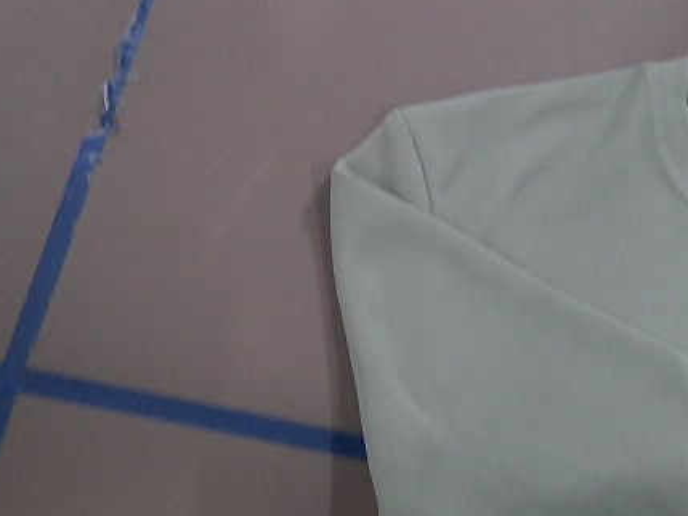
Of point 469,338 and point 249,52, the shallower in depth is point 469,338.
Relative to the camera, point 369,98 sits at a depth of 37.4 centimeters.
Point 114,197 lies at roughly 33.0 centimeters from the camera.
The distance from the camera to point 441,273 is 33.7 centimeters.
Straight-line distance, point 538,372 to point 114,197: 20.1 centimeters.
